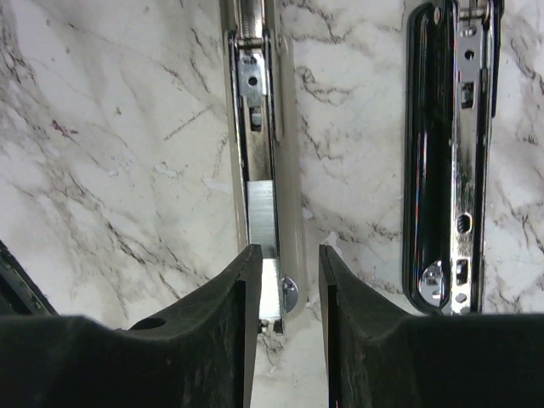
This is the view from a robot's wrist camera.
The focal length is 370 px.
Prompt: Nearer to camera: the surface at column 54, row 161, or the surface at column 261, row 97? Answer in JSON.
Response: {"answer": "surface at column 261, row 97"}

Prompt: Any idea how far the surface at column 144, row 280 is from the surface at column 110, row 311? (Unit: m) Answer in JSON.
Response: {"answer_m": 0.033}

Prompt: What distance separates the surface at column 261, row 97 from the surface at column 490, row 75? (Unit: m) Answer in JSON.
Response: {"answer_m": 0.093}

